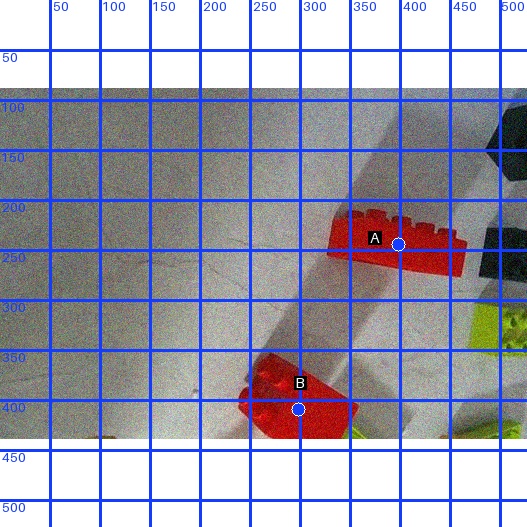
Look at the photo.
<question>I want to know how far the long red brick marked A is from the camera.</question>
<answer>approximately 19.8 cm</answer>
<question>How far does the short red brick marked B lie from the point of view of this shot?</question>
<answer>approximately 18.6 cm</answer>
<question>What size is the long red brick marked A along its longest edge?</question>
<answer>approximately 7.0 cm</answer>
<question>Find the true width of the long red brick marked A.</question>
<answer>approximately 2.5 cm</answer>
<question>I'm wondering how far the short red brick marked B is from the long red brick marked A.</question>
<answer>approximately 8.7 cm</answer>
